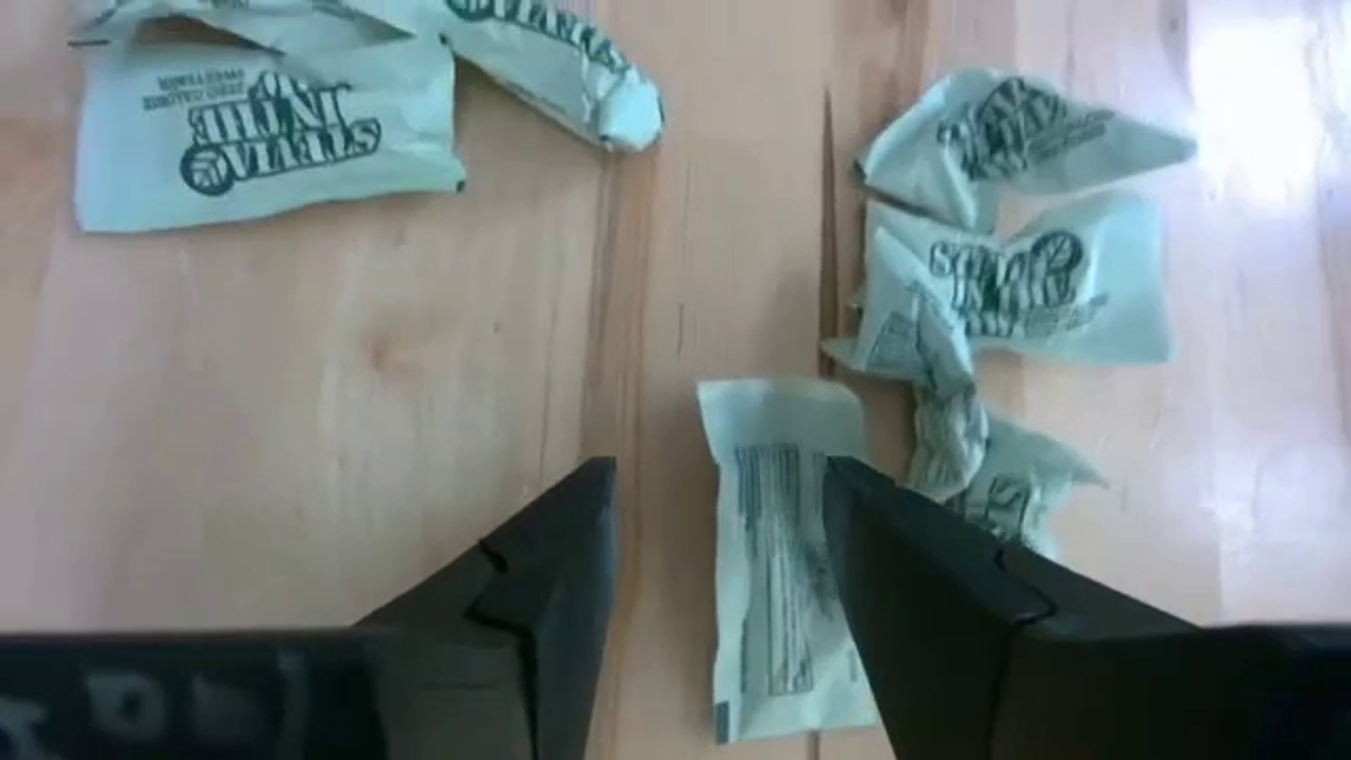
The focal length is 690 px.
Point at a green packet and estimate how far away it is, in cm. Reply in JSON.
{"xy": [233, 134], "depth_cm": 11.2}
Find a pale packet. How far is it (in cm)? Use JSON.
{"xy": [1052, 294], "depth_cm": 12.7}
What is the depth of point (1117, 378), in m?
0.14
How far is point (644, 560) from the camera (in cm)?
11.8
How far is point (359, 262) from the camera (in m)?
0.12
